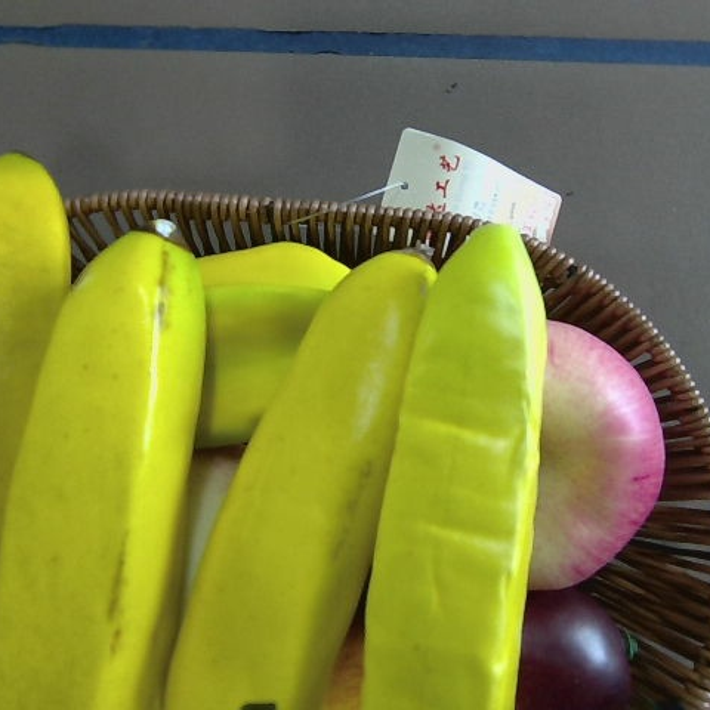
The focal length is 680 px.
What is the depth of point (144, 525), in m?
0.16
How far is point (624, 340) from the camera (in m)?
0.23
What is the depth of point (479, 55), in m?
0.28
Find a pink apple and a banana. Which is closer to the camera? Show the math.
Pink apple: pixel (602, 432), depth ~ 18.7 cm
Banana: pixel (89, 583), depth ~ 15.8 cm
Comparison: 15.8 < 18.7
Closer: banana
